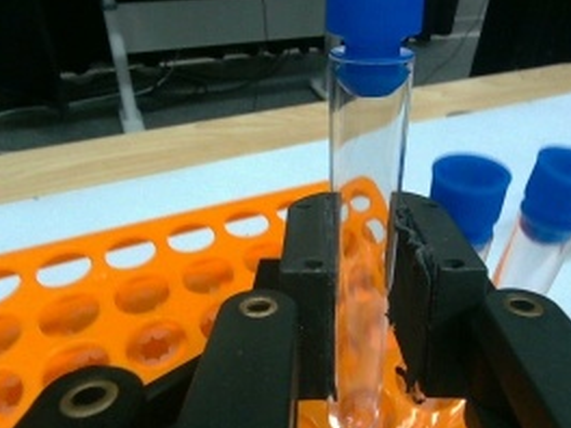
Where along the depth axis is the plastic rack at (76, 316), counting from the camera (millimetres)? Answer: 157 mm from the camera.
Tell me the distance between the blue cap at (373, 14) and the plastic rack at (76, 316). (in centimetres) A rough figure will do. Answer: ~14 cm
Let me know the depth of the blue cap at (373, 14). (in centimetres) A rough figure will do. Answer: Depth: 6 cm.
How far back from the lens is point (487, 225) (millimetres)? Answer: Estimated at 97 mm.
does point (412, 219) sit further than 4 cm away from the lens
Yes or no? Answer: yes
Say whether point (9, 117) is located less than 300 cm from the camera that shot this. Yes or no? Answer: yes
